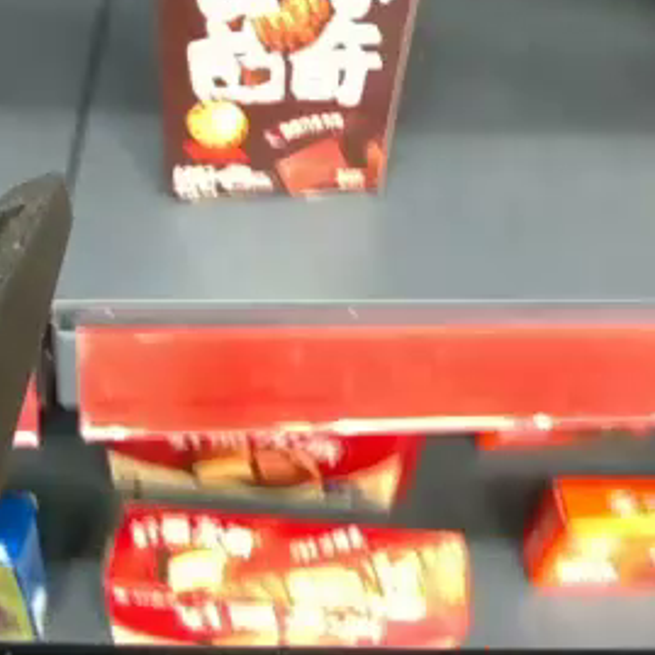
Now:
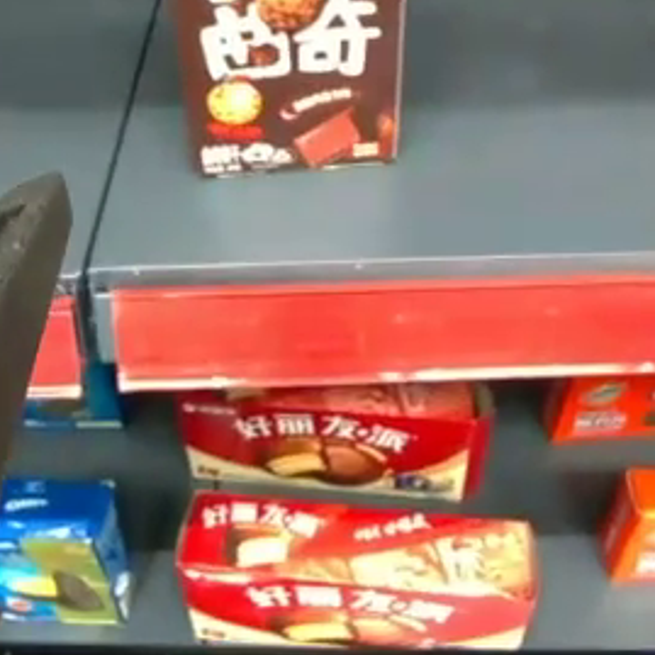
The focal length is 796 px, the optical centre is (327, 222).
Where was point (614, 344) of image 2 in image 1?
[597, 394]
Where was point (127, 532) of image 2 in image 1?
[45, 548]
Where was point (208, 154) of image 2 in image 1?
[181, 175]
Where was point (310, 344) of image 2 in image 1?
[292, 390]
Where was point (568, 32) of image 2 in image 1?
[541, 56]
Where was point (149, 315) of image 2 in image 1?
[118, 357]
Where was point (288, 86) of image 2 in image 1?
[277, 110]
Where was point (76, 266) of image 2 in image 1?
hidden
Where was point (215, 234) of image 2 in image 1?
[189, 267]
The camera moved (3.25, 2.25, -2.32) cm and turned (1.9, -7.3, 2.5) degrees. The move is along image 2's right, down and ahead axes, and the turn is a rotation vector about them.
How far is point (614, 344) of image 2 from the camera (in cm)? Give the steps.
In image 1: (597, 394)
Lens distortion: small
With the camera's turn undone = (597, 394) rotated by (-1.9, 7.3, -2.5) degrees = (727, 417)
Shift in x = 727 - 614 = 113 px
Pixels from centre = 727 - 327 = 400 px
Depth = (focal length * move right - pixels from centre * move ahead) / shift = (796 * 3.25 - 400 * (-2.32)) / 113 = (2587 - (-928)) / 113 = 3515 / 113 = 31.1 cm
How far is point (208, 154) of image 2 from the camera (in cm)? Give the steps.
In image 1: (181, 175)
Lens distortion: small
With the camera's turn undone = (181, 175) rotated by (-1.9, 7.3, -2.5) degrees = (283, 206)
Shift in x = 283 - 208 = 75 px
Pixels from centre = 283 - 327 = -44 px
Depth = (focal length * move right - pixels from centre * move ahead) / shift = (796 * 3.25 - (-44) * (-2.32)) / 75 = (2587 - 102.08) / 75 = 2484.92 / 75 = 33.1 cm
